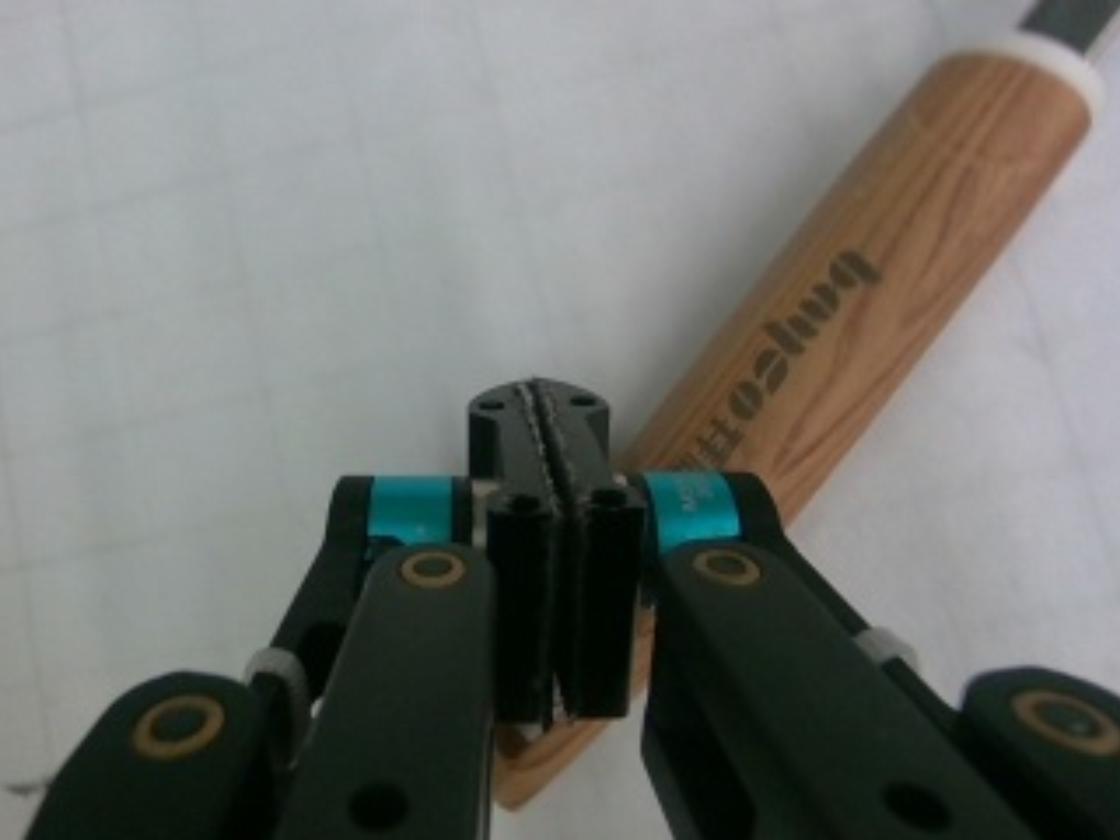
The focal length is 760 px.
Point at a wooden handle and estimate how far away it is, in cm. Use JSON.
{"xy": [789, 383], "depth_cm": 9.9}
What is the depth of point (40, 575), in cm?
12.7
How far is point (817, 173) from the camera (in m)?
0.119
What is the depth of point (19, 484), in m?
0.128
